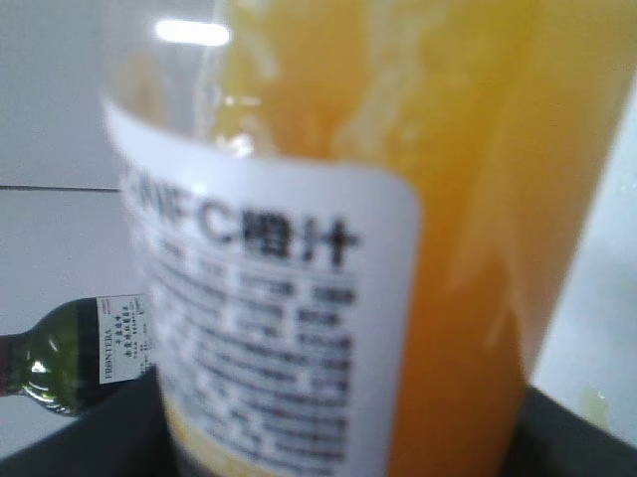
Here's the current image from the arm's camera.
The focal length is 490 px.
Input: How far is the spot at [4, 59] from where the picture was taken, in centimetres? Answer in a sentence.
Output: The distance between the camera and the spot at [4, 59] comes out to 34.2cm.
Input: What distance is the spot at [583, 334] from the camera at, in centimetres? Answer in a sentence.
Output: The estimated depth of the spot at [583, 334] from the camera is 15.1cm.
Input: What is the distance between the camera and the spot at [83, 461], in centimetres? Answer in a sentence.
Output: Looking through the camera, the spot at [83, 461] is about 6.4cm away.
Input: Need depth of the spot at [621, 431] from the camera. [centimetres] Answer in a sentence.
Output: The spot at [621, 431] appears at a camera distance of 14.0cm.
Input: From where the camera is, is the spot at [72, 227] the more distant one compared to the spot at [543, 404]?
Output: Yes.
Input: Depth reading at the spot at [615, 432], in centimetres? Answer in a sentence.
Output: The spot at [615, 432] sits 14.2cm from the camera.
